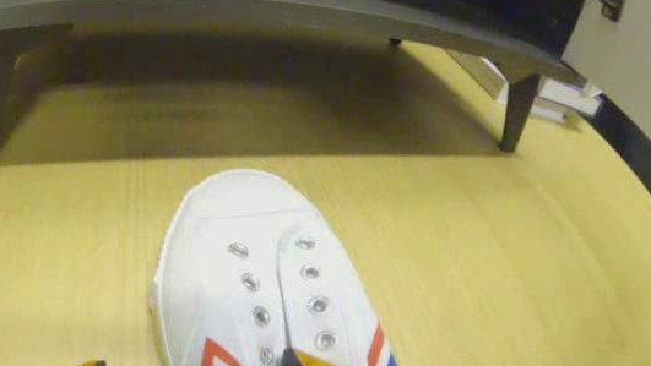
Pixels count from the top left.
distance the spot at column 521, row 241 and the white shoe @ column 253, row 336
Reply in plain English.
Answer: roughly 236 millimetres
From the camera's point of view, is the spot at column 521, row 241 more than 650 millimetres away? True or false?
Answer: false
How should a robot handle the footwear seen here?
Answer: Grip it gently by its side or opening edge so the soft upper isn't crushed, and keep it level.
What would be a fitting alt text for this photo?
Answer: A white sneaker without laces on a light wood-look floor, in front of a low piece of dark furniture on legs.
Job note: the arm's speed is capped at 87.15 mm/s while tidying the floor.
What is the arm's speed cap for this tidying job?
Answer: 87.15 mm/s
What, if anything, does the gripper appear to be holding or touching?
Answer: Possibly the shoe, but contact isn't clear
